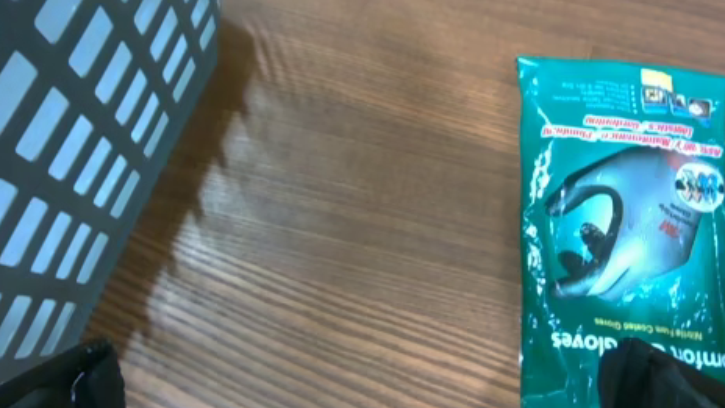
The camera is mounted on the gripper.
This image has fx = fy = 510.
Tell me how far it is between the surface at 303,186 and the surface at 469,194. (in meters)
0.106 metres
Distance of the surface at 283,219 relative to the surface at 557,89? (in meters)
0.194 metres
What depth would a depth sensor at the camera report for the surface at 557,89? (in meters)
0.325 metres
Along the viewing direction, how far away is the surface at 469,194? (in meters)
0.323 metres
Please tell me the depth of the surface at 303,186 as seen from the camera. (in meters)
0.324 metres
